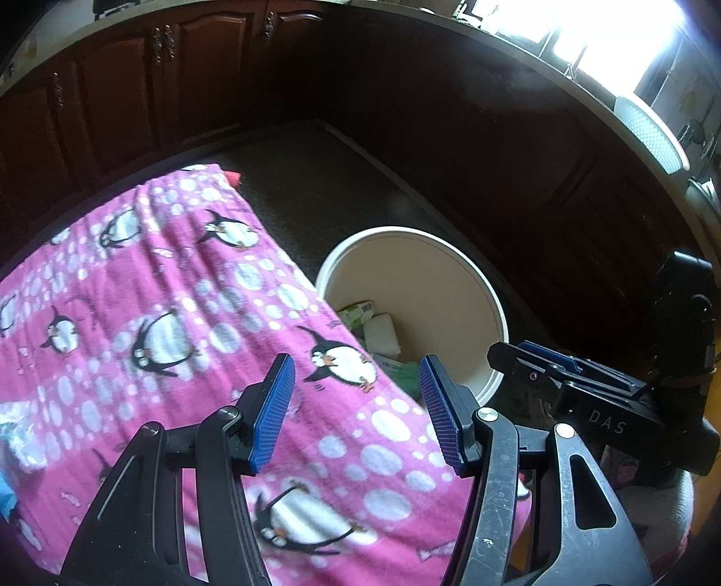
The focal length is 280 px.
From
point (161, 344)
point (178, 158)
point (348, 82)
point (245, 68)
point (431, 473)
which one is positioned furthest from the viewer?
point (348, 82)

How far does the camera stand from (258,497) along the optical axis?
0.122 m

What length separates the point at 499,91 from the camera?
0.615 m

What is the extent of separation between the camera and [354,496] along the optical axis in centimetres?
12.4

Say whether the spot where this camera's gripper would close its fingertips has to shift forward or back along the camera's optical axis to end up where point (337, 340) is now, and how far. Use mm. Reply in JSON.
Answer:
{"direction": "forward", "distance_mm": 63}

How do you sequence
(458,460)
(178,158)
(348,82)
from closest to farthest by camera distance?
(458,460) < (178,158) < (348,82)

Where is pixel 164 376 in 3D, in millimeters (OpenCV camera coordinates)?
(-127, 53, 146)

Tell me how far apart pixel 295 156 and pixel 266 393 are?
1.292 m

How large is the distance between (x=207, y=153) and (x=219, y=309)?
1.209m

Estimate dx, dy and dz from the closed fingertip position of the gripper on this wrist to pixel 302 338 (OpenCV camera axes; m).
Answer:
(-0.037, -0.006, 0.053)

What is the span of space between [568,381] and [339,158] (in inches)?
51.90

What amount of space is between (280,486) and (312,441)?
0.035 meters

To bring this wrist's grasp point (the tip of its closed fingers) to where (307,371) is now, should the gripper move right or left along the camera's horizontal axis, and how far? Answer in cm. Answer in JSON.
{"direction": "left", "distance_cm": 3.1}

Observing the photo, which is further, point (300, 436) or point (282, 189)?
point (282, 189)

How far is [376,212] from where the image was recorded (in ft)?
3.524

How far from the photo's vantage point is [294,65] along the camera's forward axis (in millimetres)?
898

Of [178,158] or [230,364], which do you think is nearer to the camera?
[230,364]

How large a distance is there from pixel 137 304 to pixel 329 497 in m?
0.189

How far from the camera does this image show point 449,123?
2.706ft

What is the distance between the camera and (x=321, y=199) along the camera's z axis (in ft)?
3.433

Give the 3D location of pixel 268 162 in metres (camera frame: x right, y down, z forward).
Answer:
(-0.392, -0.589, 1.093)

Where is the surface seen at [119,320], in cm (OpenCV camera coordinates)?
(-18.0, 1.9, 15.3)

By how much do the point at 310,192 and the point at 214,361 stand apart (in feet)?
3.307

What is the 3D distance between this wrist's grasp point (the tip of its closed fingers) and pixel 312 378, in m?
0.048

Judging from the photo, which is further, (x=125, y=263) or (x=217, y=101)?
(x=217, y=101)

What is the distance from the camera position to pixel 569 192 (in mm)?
630

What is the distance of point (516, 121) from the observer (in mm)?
642
